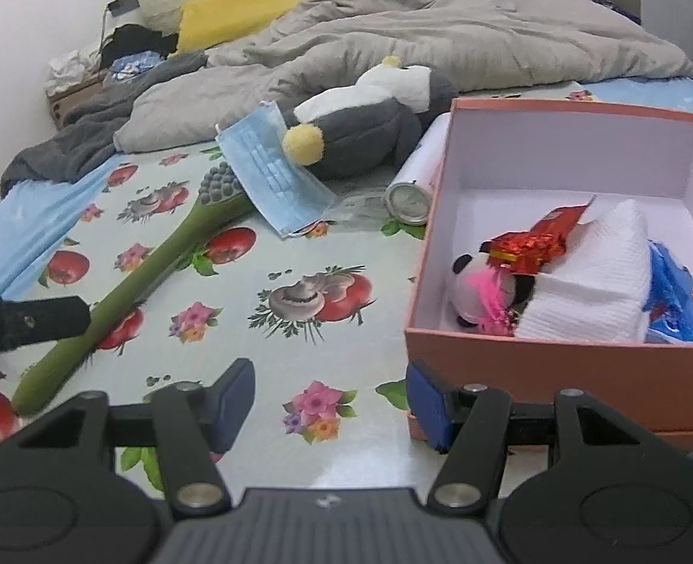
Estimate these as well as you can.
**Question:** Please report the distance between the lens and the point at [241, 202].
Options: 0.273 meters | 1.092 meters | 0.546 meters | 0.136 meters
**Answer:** 0.546 meters

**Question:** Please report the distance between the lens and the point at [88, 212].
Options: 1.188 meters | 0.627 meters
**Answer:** 0.627 meters

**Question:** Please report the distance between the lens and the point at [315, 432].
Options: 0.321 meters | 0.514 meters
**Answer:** 0.321 meters

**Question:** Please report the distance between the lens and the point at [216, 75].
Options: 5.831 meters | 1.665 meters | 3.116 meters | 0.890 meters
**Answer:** 0.890 meters

